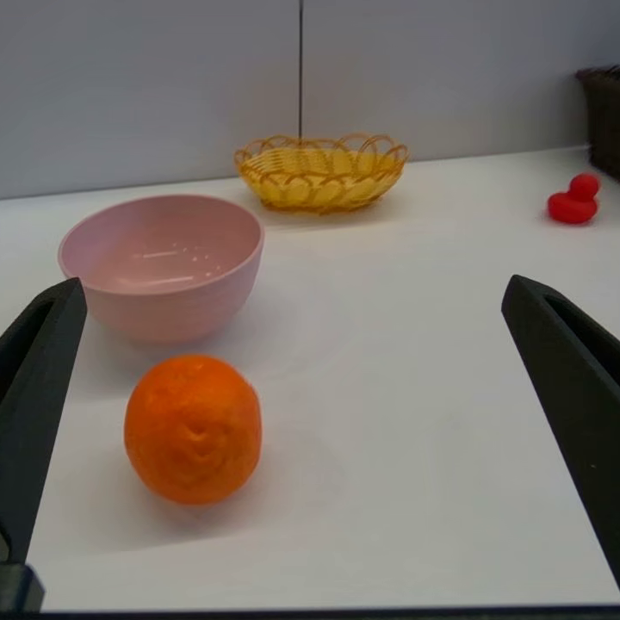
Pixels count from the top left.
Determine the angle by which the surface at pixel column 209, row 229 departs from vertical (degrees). 24°
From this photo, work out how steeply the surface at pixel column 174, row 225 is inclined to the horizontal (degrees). 67°
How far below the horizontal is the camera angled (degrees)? 36°
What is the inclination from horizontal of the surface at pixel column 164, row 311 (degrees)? 75°
